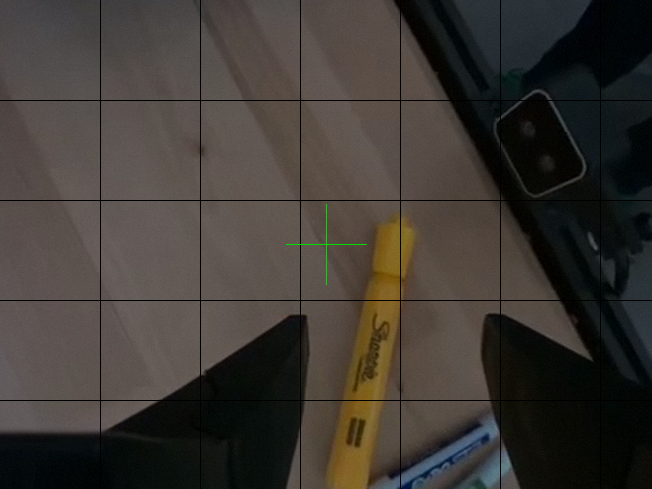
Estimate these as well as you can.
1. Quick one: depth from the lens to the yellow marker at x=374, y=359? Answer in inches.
In this image, the depth of the yellow marker at x=374, y=359 is roughly 8.4 in.
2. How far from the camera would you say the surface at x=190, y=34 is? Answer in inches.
The distance from the camera to the surface at x=190, y=34 is 9.7 in.
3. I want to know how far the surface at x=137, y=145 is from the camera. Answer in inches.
Relative to the camera, the surface at x=137, y=145 sits at a depth of 9.3 in.
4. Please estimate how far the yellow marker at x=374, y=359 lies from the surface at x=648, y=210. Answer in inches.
Between the yellow marker at x=374, y=359 and the surface at x=648, y=210, the distance is 44.2 in.
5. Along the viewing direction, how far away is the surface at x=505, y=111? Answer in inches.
The distance between the lens and the surface at x=505, y=111 is 8.9 in.
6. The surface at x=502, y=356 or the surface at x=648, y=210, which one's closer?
Comparing the surface at x=648, y=210 and the surface at x=502, y=356, the smaller distance from the camera belongs to the surface at x=502, y=356.
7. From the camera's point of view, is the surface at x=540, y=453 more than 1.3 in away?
yes
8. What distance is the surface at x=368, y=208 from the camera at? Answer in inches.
Measured from the camera, the surface at x=368, y=208 is 9.5 in away.
